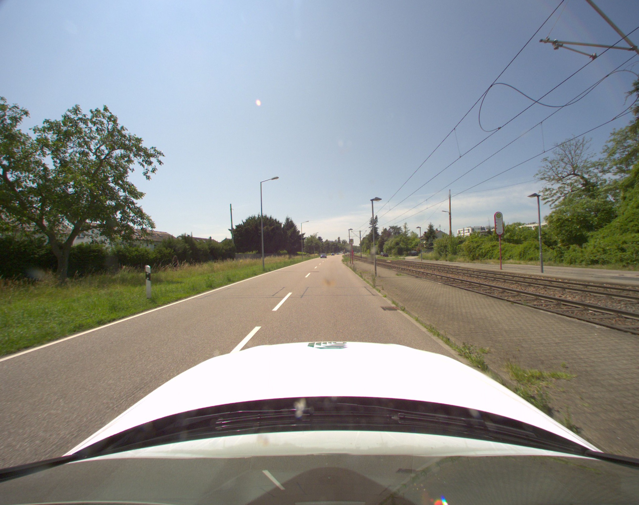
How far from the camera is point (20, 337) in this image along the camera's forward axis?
4.33 metres

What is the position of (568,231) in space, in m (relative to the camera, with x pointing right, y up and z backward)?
(25.56, 2.02, -25.00)

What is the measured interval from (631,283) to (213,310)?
1428cm

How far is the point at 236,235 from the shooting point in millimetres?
55673

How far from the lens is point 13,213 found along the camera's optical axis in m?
11.4

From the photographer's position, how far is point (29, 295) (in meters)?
8.18

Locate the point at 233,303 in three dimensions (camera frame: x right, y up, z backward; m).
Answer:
(-2.89, -1.64, -7.60)

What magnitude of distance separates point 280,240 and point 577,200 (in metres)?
51.7

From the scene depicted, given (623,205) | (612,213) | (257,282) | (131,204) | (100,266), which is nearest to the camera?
(257,282)

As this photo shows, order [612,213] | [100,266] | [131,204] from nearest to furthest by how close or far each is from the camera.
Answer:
1. [131,204]
2. [100,266]
3. [612,213]

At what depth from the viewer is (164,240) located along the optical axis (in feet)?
86.3

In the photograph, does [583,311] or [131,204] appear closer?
[583,311]

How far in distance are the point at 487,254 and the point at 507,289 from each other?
75.2 ft

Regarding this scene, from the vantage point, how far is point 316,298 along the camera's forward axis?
8.15 metres

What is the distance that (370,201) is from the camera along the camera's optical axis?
14.1 metres

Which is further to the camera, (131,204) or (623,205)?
(623,205)

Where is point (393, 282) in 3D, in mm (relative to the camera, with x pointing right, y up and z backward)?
(3227, -1452, -11100)

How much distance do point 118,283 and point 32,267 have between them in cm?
862

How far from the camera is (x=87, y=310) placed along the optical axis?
628 centimetres

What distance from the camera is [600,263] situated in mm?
16246

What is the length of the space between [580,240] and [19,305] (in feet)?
131

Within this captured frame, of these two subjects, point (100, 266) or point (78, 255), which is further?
point (100, 266)

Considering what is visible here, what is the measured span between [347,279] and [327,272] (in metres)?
5.07
